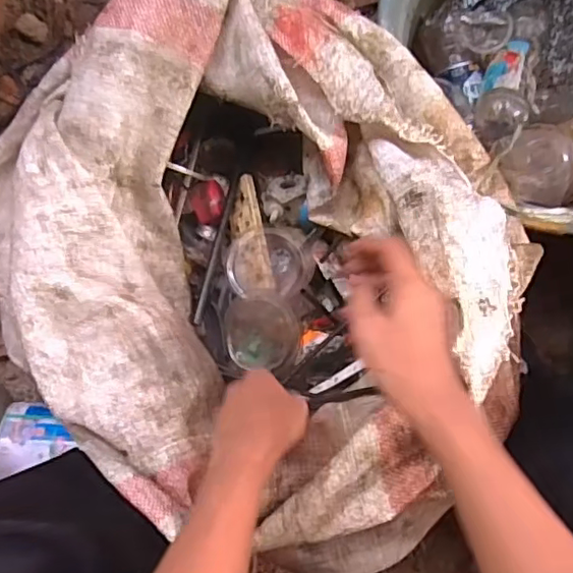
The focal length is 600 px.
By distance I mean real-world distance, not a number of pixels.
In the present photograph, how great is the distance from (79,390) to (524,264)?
0.43 m

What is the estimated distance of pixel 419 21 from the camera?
79.0 centimetres

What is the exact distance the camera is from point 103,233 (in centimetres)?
58.9

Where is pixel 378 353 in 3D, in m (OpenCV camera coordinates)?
(0.061, 0.044, 0.396)

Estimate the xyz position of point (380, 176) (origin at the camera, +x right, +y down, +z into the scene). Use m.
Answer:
(0.095, -0.112, 0.600)

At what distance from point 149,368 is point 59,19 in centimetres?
55.2

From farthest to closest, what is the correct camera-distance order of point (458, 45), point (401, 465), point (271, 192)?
point (458, 45)
point (271, 192)
point (401, 465)

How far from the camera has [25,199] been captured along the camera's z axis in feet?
1.88

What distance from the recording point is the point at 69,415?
0.57 meters

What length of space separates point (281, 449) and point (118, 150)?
33.1 centimetres

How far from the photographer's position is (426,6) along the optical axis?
777 mm

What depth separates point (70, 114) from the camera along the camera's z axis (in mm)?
578

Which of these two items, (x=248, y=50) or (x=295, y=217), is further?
(x=295, y=217)

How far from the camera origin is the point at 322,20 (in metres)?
0.62

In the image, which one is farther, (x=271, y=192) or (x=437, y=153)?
(x=271, y=192)

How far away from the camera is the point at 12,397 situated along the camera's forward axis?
821 millimetres

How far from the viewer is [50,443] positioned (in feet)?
2.36

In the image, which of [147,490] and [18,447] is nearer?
[147,490]

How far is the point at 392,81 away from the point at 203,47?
200 millimetres

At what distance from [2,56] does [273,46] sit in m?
0.47

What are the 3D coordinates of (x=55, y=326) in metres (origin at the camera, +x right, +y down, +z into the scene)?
(-0.216, 0.036, 0.573)

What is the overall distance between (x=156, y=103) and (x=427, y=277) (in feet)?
1.04

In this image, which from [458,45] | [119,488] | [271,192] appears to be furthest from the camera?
[458,45]
